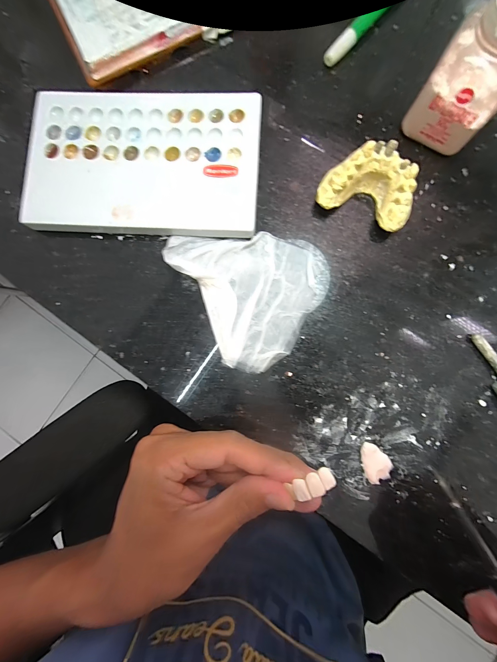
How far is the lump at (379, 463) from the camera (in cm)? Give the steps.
Edge pixels: (371, 443), (372, 484)
Real size ~ 2.5 cm
Size in pixels = sqrt((372 - 371)**2 + (484 - 443)**2) = 41 px
Focal length ~ 270 px
Distance from the camera = focal length * real size / size in pixels = 270 * 2.5 / 41 = 16.5 cm
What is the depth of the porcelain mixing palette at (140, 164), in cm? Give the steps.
Edge pixels: (27, 156), (259, 164)
Real size ~ 15.5 cm
Size in pixels = sqrt((259 - 27)**2 + (164 - 156)**2) = 232 px
Distance from the camera = focal length * real size / size in pixels = 270 * 15.5 / 232 = 18.0 cm
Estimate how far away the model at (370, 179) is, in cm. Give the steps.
Edge pixels: (320, 182), (410, 215)
Real size ~ 5.9 cm
Size in pixels = sqrt((410 - 320)**2 + (215 - 182)**2) = 96 px
Distance from the camera = focal length * real size / size in pixels = 270 * 5.9 / 96 = 16.6 cm
